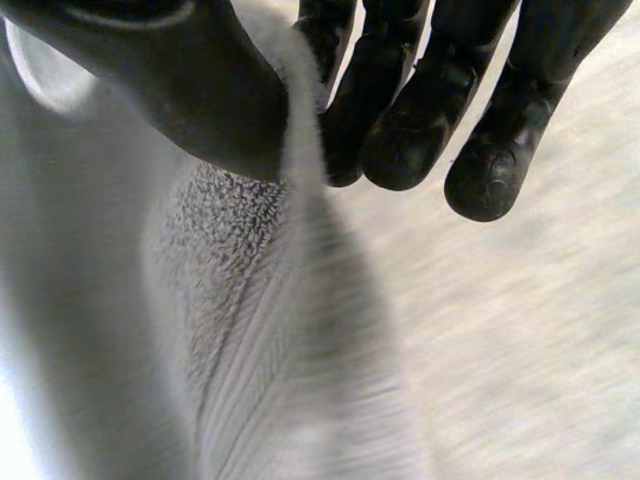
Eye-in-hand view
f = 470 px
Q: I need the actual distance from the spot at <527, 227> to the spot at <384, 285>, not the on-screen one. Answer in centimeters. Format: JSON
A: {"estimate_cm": 17.1}
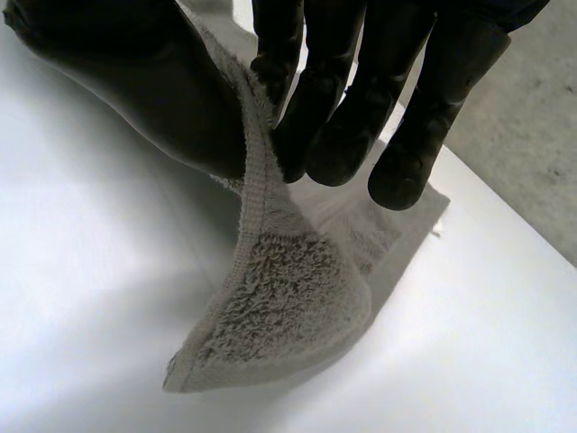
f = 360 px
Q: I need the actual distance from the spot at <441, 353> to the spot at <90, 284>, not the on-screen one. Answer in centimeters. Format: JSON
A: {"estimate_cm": 23.2}
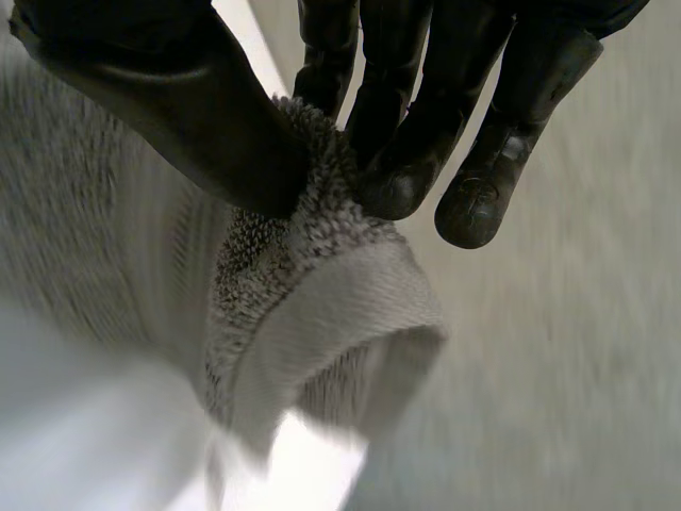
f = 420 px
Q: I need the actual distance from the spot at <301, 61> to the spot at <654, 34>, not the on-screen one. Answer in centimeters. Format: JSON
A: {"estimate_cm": 41.3}
